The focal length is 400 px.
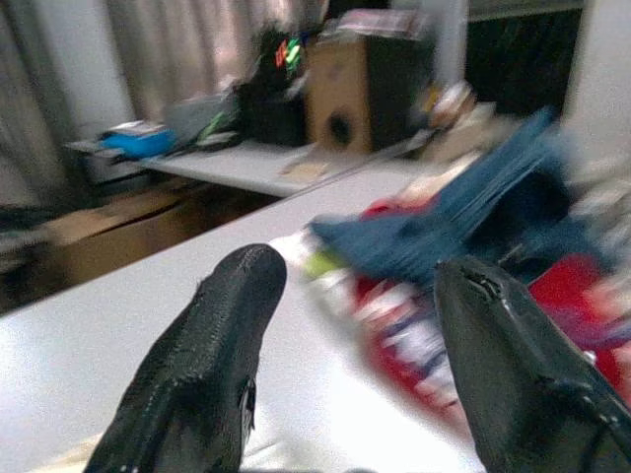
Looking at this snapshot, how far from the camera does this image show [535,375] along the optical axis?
6.0 cm

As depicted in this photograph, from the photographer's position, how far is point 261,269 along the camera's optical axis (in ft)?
0.305

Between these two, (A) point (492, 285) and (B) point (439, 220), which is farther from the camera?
(B) point (439, 220)

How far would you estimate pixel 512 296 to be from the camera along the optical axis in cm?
7.4

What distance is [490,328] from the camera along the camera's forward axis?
0.073m

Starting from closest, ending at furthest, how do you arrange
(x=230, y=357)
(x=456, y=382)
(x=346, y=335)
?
1. (x=230, y=357)
2. (x=456, y=382)
3. (x=346, y=335)

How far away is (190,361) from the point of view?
6.1 cm

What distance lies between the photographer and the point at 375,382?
1.288ft

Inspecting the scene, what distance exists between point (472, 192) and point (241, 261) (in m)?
0.330

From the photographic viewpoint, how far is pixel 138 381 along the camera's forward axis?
0.202 feet

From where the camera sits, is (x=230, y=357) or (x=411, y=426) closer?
(x=230, y=357)

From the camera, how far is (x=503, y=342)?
2.69 inches

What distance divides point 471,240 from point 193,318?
0.359 meters

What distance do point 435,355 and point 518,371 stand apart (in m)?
0.333

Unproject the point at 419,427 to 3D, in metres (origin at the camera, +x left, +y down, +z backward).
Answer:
(-0.088, 0.165, -0.345)

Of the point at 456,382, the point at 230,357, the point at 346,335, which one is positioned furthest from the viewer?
the point at 346,335

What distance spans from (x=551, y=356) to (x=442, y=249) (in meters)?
0.351

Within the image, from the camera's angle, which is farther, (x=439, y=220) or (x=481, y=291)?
(x=439, y=220)

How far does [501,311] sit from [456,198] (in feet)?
1.117

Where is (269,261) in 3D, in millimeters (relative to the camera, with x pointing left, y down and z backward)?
(12, 6, -99)

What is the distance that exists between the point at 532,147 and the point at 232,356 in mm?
360

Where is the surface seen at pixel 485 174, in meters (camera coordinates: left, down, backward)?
(-0.157, -0.059, -0.372)

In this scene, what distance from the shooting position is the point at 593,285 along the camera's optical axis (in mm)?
384
